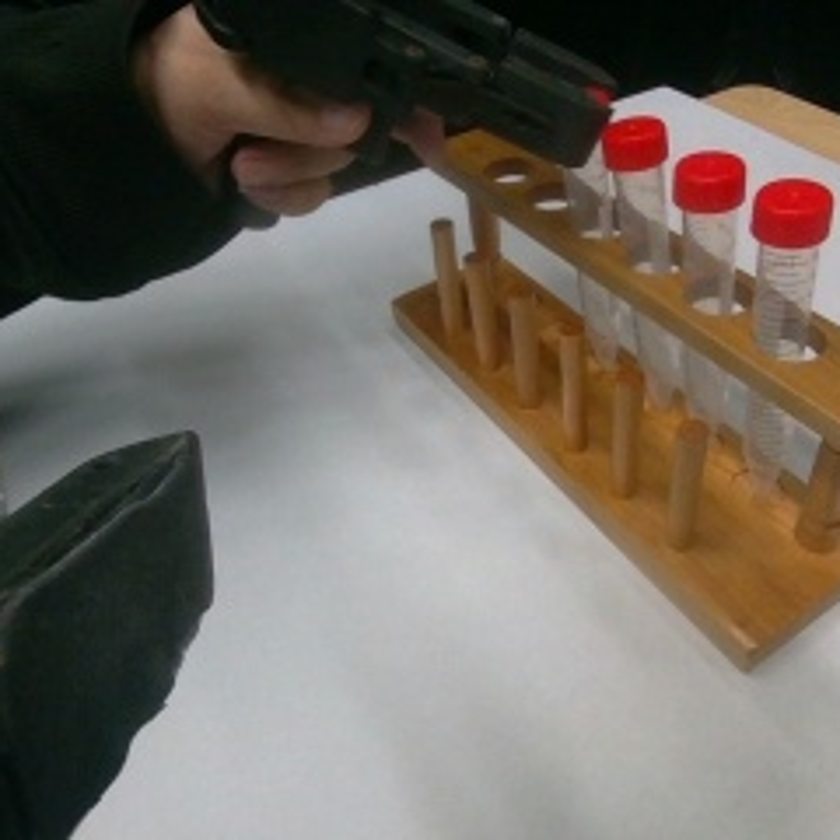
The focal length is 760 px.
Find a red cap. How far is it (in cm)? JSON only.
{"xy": [792, 201], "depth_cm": 20.4}
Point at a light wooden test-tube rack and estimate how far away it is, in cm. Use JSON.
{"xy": [754, 558], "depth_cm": 26.1}
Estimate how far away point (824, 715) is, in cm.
23.6
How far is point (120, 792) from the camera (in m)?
0.233
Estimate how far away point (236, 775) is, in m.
0.235
